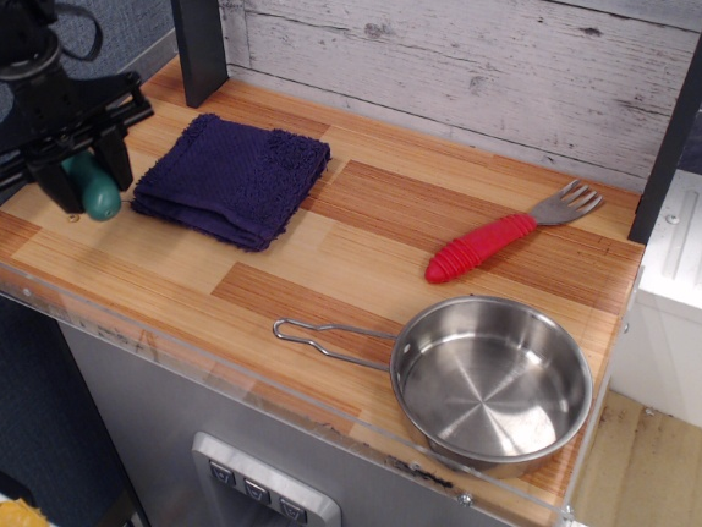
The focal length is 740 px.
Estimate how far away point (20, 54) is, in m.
0.371
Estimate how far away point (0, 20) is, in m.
0.354
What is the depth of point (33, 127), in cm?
41.3
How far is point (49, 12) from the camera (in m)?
0.368
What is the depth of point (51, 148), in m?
0.428
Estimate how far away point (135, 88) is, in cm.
43.4
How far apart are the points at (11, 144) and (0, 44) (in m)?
0.063
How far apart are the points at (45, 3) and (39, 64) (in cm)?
3.0
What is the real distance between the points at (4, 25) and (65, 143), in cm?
8.7
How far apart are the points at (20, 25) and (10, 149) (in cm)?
7.7
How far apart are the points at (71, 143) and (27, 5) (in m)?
0.091
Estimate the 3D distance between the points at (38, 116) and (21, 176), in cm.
4.5
